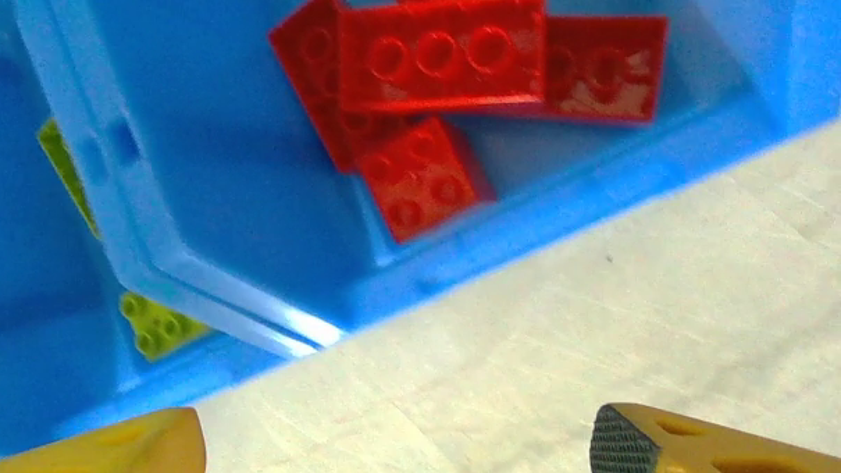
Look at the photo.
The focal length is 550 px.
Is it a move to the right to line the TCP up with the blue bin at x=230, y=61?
No

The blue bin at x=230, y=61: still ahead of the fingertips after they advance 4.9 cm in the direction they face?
Yes

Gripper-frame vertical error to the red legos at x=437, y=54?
You'd move 4.7 cm up.

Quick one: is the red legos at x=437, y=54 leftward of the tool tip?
No

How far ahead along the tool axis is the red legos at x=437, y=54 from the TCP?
I'd say 10.6 cm.

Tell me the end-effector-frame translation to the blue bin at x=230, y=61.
The gripper should go 5.5 cm left, 4.2 cm up and 12.0 cm forward.

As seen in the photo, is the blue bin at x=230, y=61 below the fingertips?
No.

